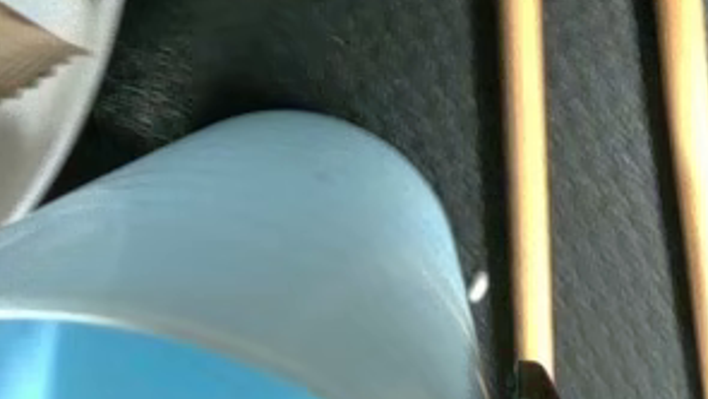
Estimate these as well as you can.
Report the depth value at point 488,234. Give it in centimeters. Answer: 15.5 cm or so.
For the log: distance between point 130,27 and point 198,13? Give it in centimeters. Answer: They're about 1.2 cm apart.
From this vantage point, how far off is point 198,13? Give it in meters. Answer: Somewhere near 0.143 m.
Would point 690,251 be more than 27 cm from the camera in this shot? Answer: nope
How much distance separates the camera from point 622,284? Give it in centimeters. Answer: The camera is 15.9 cm from point 622,284.
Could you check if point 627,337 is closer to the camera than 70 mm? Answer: nope
